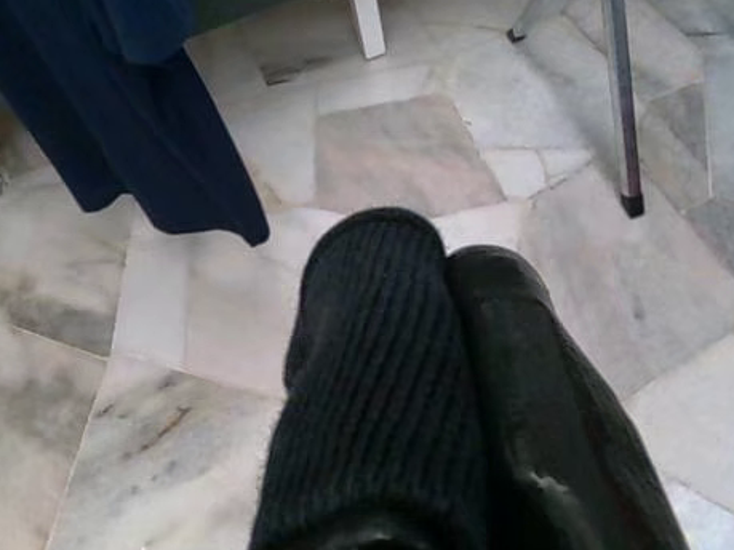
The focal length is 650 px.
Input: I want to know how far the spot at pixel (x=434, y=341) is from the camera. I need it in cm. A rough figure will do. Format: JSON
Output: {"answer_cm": 6}
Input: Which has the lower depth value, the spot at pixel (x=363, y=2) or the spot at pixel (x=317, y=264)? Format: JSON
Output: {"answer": "spot at pixel (x=317, y=264)"}
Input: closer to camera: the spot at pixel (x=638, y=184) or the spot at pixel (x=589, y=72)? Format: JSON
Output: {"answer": "spot at pixel (x=638, y=184)"}
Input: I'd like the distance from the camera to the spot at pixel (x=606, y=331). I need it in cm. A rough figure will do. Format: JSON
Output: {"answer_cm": 85}
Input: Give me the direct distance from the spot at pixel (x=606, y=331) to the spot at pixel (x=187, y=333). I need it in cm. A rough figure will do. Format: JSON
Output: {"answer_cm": 59}
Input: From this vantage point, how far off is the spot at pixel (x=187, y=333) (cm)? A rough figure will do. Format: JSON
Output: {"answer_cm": 94}
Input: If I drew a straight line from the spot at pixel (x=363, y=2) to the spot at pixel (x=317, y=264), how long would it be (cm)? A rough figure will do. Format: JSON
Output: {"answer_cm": 107}
